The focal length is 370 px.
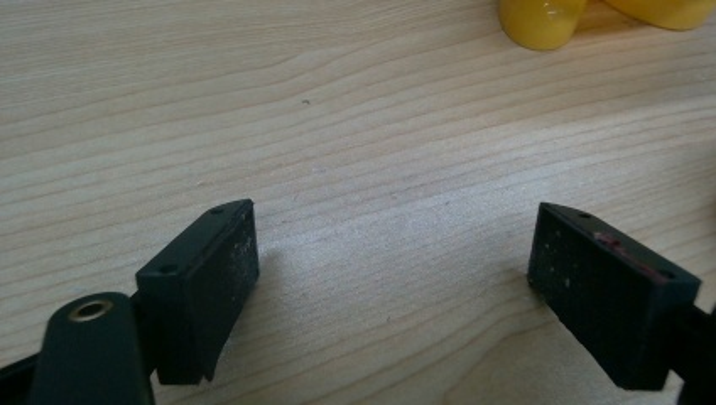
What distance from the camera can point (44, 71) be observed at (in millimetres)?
141

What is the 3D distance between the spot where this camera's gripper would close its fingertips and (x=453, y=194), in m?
0.023

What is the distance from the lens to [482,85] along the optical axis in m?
0.138

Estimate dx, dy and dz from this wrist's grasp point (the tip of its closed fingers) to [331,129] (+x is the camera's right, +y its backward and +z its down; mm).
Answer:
(-19, -14, -33)

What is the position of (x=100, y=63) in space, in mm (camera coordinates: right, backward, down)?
(-102, -143, -55)

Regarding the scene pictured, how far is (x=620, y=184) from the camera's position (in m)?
0.117

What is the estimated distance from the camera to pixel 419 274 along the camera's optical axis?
10.3 cm

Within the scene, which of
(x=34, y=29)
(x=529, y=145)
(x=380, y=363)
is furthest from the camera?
(x=34, y=29)

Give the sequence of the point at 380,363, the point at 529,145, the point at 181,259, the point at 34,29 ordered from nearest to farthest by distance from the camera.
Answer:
1. the point at 181,259
2. the point at 380,363
3. the point at 529,145
4. the point at 34,29

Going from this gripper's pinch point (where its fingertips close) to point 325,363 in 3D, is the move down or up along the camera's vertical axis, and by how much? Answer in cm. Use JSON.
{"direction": "down", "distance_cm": 3.3}

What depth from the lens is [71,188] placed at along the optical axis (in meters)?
0.116

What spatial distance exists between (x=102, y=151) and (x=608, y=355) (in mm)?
151

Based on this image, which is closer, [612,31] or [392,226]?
[392,226]

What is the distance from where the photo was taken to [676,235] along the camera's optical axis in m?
0.109

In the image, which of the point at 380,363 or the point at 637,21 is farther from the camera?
the point at 637,21

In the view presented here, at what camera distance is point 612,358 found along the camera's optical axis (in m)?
0.067

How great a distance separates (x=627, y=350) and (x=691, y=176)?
9.0cm

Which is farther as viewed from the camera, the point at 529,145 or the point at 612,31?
the point at 612,31

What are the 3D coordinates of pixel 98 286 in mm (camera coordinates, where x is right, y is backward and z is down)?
(-72, -101, 23)

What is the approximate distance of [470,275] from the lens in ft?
0.337

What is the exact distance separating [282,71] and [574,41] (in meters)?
0.120

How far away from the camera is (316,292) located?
101 millimetres

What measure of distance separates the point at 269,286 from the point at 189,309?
4.1 cm

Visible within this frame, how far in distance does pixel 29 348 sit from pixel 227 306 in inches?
2.48

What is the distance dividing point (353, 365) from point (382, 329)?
0.037 ft

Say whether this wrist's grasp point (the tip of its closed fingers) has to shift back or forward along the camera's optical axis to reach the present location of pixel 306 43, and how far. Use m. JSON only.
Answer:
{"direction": "forward", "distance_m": 0.036}

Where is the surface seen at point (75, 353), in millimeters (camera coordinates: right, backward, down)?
(-40, -51, 21)
